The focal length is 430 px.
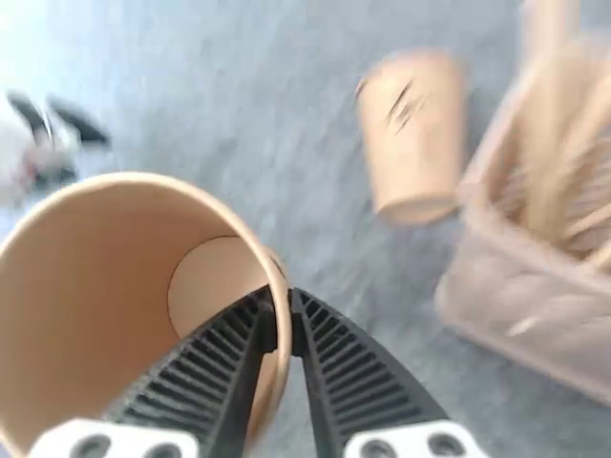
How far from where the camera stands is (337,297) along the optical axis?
297 mm

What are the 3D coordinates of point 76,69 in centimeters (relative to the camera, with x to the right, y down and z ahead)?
(-24.4, -16.4, 44.2)

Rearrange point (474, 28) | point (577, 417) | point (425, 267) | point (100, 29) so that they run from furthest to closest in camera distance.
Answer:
point (100, 29), point (474, 28), point (425, 267), point (577, 417)

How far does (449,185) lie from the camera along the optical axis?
10.30 inches

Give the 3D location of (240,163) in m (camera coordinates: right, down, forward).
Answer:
(-0.062, -0.055, 0.356)

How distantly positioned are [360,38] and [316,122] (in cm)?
9.5

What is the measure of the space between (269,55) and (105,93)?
0.542 feet

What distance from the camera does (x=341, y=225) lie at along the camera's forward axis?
0.317 m

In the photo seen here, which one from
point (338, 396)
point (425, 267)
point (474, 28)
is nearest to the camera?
point (338, 396)

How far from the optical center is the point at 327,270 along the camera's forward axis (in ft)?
1.003

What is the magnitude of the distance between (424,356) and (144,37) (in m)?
0.405

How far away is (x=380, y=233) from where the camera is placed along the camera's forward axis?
0.309 metres

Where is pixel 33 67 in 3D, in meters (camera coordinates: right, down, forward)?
(-0.299, -0.173, 0.457)

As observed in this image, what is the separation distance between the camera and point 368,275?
299mm

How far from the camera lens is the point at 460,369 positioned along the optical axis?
0.264m

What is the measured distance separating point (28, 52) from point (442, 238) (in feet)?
1.575

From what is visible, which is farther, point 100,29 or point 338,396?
point 100,29

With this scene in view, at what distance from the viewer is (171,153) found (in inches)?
14.70

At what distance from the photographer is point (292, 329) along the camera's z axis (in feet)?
0.404

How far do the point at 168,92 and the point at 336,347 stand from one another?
1.198 feet

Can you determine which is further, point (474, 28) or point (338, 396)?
point (474, 28)

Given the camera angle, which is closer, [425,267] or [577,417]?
[577,417]

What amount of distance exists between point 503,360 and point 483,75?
220 mm
